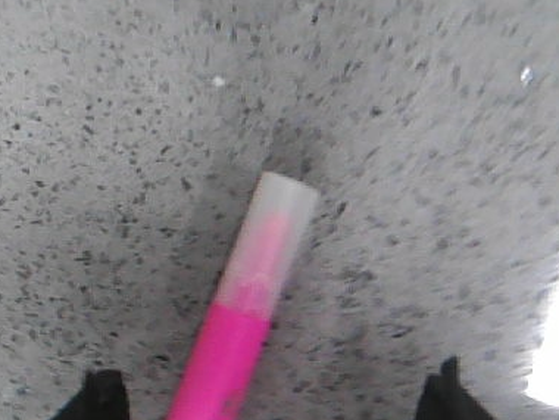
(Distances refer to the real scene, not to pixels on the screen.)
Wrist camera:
Measured point to point, the spot at [61, 120] and the spot at [149, 317] are 60 mm apart.
Measured from the camera, the spot at [525, 192] is 179 mm away.
In camera coordinates, the spot at [467, 37] has a depth of 186 mm.
distance from the spot at [525, 192] to the spot at [467, 37] is roughly 42 mm
Seen from the camera, the spot at [412, 95] lies at a depth of 186 mm.
